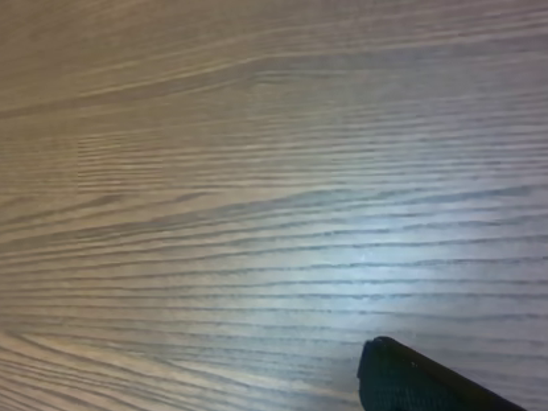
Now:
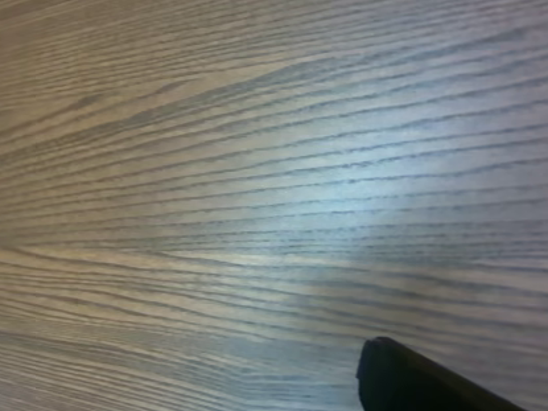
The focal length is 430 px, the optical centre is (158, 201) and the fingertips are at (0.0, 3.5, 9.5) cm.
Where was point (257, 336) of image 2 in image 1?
out of view
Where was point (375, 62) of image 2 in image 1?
[389, 199]
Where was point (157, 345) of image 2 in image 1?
out of view
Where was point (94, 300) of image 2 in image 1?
[94, 402]
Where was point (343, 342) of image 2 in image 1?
out of view
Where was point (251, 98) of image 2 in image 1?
[268, 218]
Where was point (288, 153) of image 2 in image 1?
[301, 277]
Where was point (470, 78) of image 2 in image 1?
[481, 226]
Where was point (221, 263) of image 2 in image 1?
[226, 380]
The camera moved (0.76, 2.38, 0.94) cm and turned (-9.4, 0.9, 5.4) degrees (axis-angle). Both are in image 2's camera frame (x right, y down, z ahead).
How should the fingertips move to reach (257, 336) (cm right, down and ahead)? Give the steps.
Match in image 1: out of view, so can't triangulate
Depth ≈ 27.1 cm
Right of the camera = (x - centre x) · depth / focal length = (257 - 158) · 27.1 / 430 = 6.2 cm
Down from the camera = (y - centre y) · depth / focal length = (336 - 201) · 27.1 / 430 = 8.5 cm
From the fingertips = (right, down, depth) - fingertips = (6.2, 8.5, 27.1) - (0.0, 3.5, 9.5) = (6.2, 5.0, 17.6) cm
Is that point where the fingertips would close? no
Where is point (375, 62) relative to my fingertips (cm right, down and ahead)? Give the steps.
Match in image 1: (389, 199)
Lens distortion: small
Without the rotation = (389, 199) rotated by (9.4, -0.9, -5.4) degrees = (380, 106)
Disparity in y = 106 - 62 = 44 px
Pixels from centre = 106 - 201 = -95 px
Depth = (focal length · move down - pixels from centre · move ahead) / disparity = (430 · 2.38 - (-95) · 0.94) / 44 = (1023.4 - (-89.3)) / 44 = 1112.7 / 44 = 25.3 cm
Right of the camera ≈ 13.0 cm
Down from the camera ≈ -8.2 cm
From the fingertips = (right, down, depth) - fingertips = (13.0, -8.2, 25.3) - (0.0, 3.5, 9.5) = (13.0, -11.7, 15.8) cm
Is that point where the fingertips would close? no
